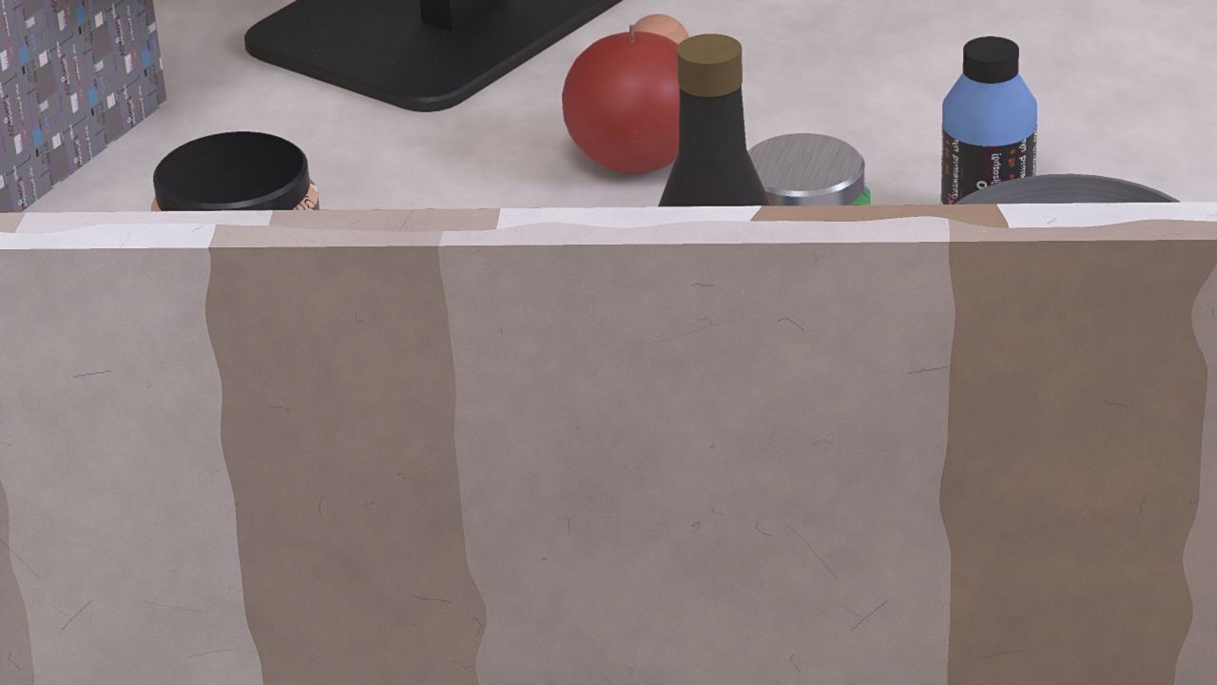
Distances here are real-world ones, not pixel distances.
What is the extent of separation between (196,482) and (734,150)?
0.59 m

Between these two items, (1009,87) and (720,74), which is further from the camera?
(1009,87)

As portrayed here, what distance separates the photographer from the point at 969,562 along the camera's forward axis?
901 millimetres

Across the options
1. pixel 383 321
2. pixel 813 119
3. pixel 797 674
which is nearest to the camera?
pixel 383 321

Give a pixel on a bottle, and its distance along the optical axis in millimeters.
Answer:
[987, 121], 1671 millimeters

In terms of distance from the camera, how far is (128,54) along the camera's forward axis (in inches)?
73.09

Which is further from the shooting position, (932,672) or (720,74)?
(720,74)

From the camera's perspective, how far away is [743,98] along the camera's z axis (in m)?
1.87

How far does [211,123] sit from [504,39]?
19.1 cm

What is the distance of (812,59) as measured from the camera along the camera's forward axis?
1913 mm

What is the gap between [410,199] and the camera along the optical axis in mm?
1791

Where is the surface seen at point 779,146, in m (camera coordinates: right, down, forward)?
(0.088, -0.101, 1.612)

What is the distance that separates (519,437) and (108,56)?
3.309 ft

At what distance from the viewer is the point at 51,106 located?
1800 mm

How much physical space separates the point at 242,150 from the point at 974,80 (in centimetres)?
39.8

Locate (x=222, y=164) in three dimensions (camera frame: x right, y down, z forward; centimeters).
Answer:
(-19.1, -8.9, 154.7)

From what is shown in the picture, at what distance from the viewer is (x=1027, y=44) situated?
191.7 centimetres

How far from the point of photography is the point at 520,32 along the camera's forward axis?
76.35 inches
